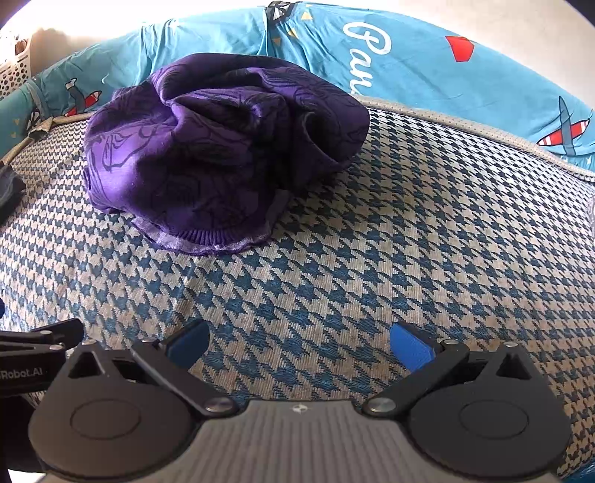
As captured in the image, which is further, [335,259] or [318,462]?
[335,259]

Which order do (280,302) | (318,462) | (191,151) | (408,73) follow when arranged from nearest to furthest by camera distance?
(318,462) < (191,151) < (280,302) < (408,73)

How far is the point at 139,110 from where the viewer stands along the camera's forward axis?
0.201m

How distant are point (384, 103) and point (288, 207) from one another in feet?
0.954

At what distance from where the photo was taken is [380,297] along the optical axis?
0.672ft

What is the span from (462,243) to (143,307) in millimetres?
293

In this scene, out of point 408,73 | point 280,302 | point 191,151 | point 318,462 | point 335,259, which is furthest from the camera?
point 408,73

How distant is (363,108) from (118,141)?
230 mm

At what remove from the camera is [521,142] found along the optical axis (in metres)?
0.367

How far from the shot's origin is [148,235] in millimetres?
228

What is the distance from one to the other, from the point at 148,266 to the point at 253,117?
152 mm

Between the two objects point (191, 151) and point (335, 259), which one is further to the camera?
point (335, 259)

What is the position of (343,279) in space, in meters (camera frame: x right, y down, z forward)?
(0.035, 0.016, 0.216)

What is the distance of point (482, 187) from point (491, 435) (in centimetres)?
34.3

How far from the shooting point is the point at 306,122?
0.211 metres

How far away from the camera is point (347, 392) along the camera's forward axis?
0.160 m

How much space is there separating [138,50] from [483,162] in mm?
672

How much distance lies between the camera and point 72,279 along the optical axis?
20.6 cm

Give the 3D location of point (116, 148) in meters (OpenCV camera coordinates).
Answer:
(-0.128, -0.077, 0.153)

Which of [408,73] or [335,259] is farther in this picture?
[408,73]

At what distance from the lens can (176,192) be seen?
0.168 meters

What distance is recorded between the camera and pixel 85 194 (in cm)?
28.4

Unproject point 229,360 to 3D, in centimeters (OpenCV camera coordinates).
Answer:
(-4.6, 6.8, 17.2)
